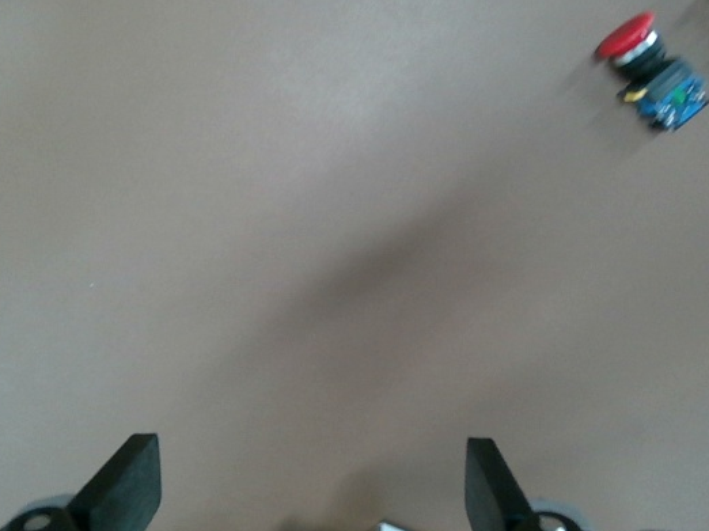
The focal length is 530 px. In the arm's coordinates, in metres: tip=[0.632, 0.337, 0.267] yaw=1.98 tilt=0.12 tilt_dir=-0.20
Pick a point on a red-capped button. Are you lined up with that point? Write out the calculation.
Red-capped button: at (634, 30)
Spot straight below the gripper: (358, 263)
Gap right in the picture ≈ 0.191 m
Gap up in the picture ≈ 0.169 m
Picture right, in the arm's axes = (cos(yaw), sin(yaw)) = (cos(1.98), sin(1.98)) = (-0.398, 0.917)
Picture up, in the arm's axes = (-sin(yaw), cos(yaw)) = (-0.917, -0.398)
Move = gap right × picture right + gap up × picture up = 0.191 × (-0.398, 0.917) + 0.169 × (-0.917, -0.398) = (-0.231, 0.108) m
Goal = tip + move = (0.632, 0.337) + (-0.231, 0.108) = (0.401, 0.445) m
Distance to move = √((-0.231)² + 0.108²) = 0.255 m
Lined up (within 0.02 m)? 0.255 ≥ 0.02, so no
